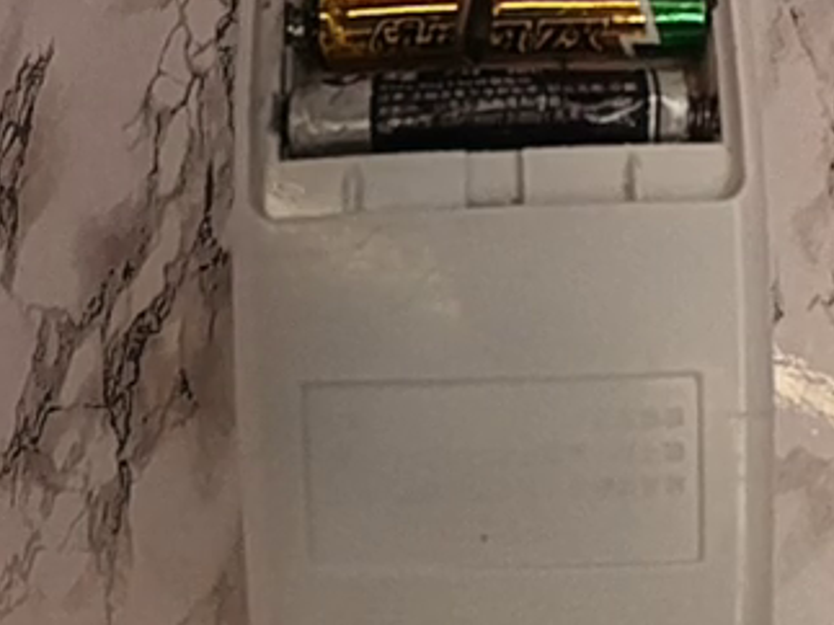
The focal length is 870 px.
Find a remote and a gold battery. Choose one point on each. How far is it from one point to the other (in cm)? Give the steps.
Remote: pixel (504, 535), depth ≈ 7.8 cm
Gold battery: pixel (517, 6), depth ≈ 8.3 cm
Gap across the image ≈ 5.1 cm
Depth gap = 8.3 - 7.8 = 0.5 cm
Straight-line distance = sqrt(gap across the image^2 + depth gap^2) = sqrt(5.1^2 + 0.5^2) = 5.1 cm
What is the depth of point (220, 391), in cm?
21.7
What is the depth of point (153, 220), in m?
0.223
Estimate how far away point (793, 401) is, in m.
0.195
